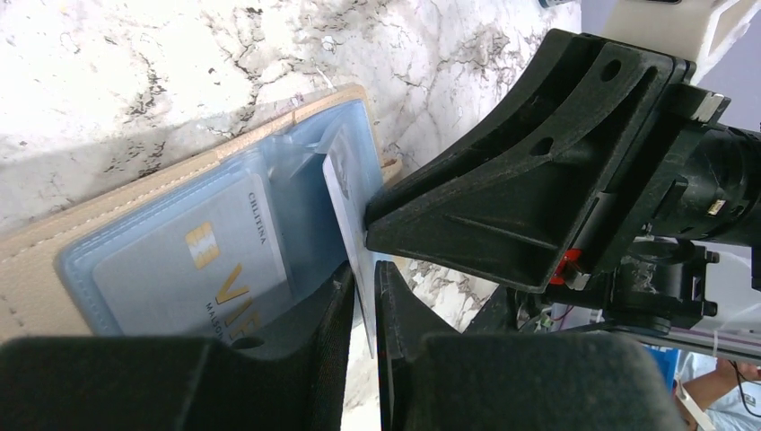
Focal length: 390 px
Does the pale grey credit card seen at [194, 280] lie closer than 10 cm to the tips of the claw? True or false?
true

